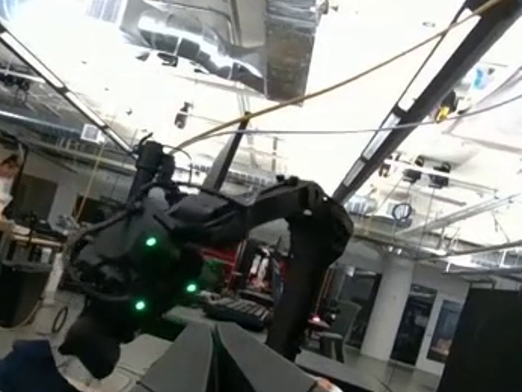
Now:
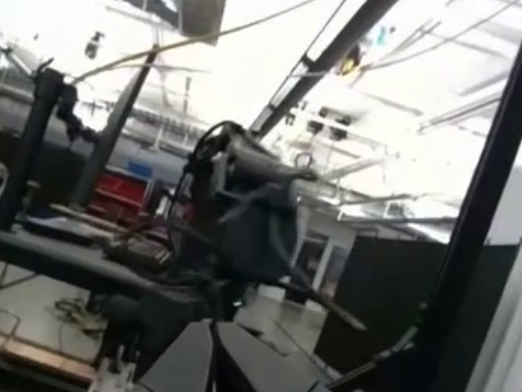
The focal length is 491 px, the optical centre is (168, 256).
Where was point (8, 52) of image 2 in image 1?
[104, 128]
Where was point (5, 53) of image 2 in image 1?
[102, 129]
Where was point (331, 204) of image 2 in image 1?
[436, 255]
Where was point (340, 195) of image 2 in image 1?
[446, 245]
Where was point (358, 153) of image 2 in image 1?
[463, 199]
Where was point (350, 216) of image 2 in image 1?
[460, 267]
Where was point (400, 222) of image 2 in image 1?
[520, 271]
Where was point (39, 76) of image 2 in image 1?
[141, 148]
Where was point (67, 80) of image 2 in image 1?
[165, 150]
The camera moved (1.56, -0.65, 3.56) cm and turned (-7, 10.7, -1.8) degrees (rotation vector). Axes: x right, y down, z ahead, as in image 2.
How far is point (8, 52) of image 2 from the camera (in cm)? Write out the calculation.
Match in image 1: (104, 128)
Lens distortion: small
Corrected for the turn = (104, 128) rotated by (7, -10.7, 1.8) degrees = (8, 50)
Shift in y = 50 - 52 = -2 px, too small to triangulate
Depth ≈ 474.5 cm
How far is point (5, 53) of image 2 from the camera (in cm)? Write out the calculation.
Match in image 1: (102, 129)
Lens distortion: small
Corrected for the turn = (102, 129) rotated by (7, -10.7, 1.8) degrees = (6, 51)
Shift in y = 51 - 53 = -2 px, too small to triangulate
Depth ≈ 473.9 cm
